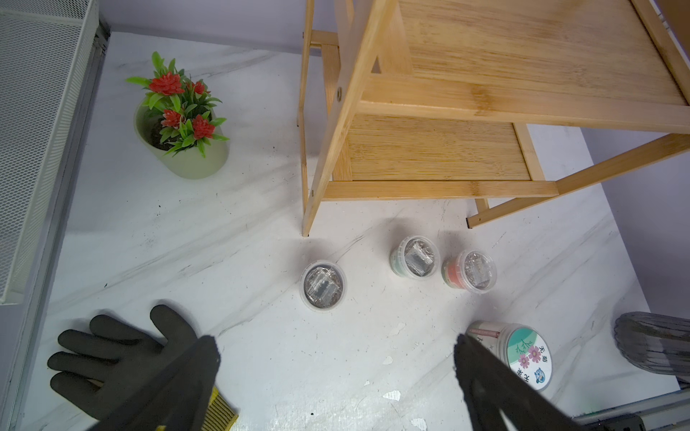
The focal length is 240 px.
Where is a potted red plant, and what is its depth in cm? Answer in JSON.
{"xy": [175, 121], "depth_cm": 31.2}
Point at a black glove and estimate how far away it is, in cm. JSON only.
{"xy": [120, 358], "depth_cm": 31.0}
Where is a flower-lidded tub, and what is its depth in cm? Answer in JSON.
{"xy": [514, 342], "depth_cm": 35.7}
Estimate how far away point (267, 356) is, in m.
0.364
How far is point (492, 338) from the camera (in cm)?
37.9
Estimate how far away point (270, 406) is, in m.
0.347
